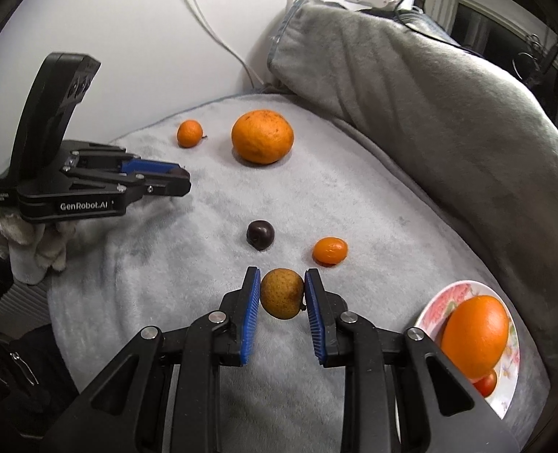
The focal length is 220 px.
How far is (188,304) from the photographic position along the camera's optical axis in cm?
15.5

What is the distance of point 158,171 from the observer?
175mm

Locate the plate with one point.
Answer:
(511, 388)

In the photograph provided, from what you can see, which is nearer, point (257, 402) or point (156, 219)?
point (257, 402)

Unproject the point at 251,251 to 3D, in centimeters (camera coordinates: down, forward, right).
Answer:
(2.2, 19.2, -2.3)

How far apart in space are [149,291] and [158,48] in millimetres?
333

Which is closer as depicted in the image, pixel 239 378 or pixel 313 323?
pixel 313 323

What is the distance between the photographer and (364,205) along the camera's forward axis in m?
0.23

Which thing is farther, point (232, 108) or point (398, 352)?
point (232, 108)

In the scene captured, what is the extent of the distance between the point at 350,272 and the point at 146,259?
18.0 centimetres

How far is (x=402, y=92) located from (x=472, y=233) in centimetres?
19.5

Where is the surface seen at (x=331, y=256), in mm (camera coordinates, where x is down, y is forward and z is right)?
(25, 178, 43)

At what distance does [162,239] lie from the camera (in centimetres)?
18.6

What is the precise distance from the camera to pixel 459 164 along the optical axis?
182 mm

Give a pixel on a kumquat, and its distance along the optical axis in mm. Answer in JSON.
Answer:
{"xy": [330, 250], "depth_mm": 179}

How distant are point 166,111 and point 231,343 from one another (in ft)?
1.26

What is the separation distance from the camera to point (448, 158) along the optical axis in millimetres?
193

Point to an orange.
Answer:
(475, 336)

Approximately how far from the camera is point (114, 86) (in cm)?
21.6

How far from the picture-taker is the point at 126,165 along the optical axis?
15.9cm
